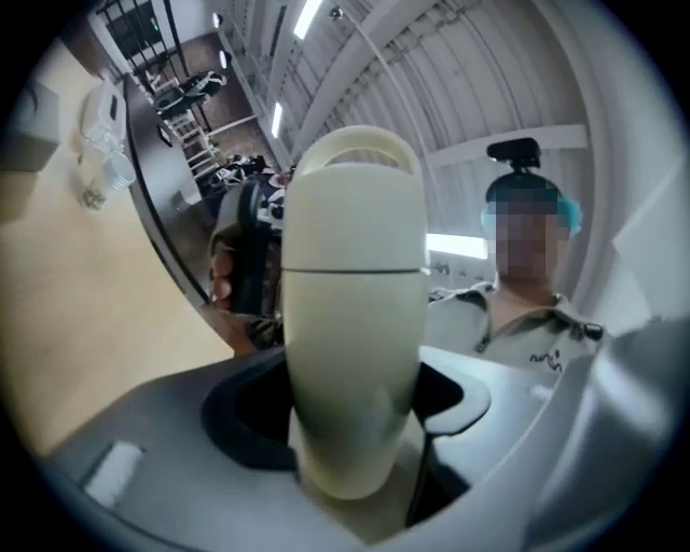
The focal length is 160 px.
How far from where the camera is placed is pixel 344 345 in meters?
0.055

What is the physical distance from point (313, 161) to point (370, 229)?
0.044 meters

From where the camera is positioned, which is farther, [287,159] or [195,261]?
[287,159]

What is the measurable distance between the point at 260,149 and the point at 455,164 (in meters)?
4.431

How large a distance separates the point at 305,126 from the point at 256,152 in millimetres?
1933

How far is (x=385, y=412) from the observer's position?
0.060m

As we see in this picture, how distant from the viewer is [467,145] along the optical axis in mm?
926

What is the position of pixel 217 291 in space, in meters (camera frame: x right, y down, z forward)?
(-0.094, 0.016, 0.101)

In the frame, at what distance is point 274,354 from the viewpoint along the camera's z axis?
0.072 metres

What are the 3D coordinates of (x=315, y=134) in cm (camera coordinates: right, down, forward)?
(-60.1, -277.1, 269.6)

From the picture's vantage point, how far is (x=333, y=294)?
0.054 meters

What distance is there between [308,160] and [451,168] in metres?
1.837

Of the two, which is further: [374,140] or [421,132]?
[421,132]

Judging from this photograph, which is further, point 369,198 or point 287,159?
point 287,159

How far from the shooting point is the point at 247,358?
0.207ft

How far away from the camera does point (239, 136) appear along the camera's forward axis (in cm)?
294.2

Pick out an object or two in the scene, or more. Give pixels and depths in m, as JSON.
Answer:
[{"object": "cup", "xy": [350, 356], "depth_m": 0.055}, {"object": "lid", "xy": [356, 205], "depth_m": 0.051}]

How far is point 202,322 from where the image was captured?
354 millimetres
